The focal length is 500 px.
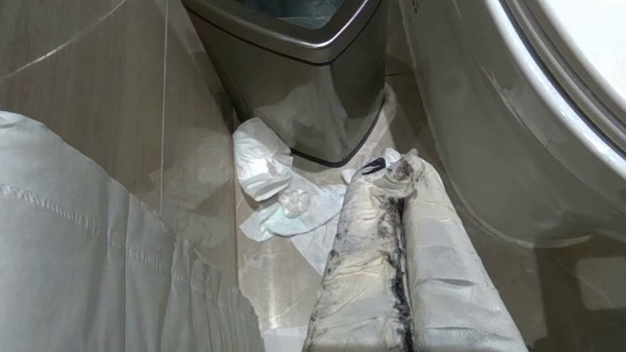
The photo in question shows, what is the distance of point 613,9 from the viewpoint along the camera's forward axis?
0.34m

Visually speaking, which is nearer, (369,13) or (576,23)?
(576,23)

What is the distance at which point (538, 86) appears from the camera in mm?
360

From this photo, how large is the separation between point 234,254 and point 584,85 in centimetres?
56.3

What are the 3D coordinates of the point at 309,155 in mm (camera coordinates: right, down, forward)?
(-3, -34, 824)

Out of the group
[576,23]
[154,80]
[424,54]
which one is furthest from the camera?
[424,54]

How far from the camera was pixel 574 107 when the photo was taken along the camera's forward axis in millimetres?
345

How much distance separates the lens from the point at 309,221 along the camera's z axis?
0.78 m

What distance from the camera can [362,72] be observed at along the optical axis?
66.4 cm

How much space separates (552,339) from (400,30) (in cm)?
58.2

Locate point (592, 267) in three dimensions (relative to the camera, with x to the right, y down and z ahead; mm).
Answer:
(400, 130, 669)

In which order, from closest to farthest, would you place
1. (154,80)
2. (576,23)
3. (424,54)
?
(576,23) < (154,80) < (424,54)

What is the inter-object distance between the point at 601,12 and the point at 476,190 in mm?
404

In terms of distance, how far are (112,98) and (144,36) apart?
0.12 meters

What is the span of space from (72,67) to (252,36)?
0.757 feet

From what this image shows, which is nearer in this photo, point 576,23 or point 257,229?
point 576,23

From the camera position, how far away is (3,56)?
0.32 metres

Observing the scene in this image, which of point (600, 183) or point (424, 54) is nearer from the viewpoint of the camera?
point (600, 183)

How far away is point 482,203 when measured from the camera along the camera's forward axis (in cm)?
72.2

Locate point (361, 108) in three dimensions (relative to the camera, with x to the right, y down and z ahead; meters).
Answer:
(0.074, -0.100, 0.737)

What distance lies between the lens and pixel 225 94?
2.824 ft

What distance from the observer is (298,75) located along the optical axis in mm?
601

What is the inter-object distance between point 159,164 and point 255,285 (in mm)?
288
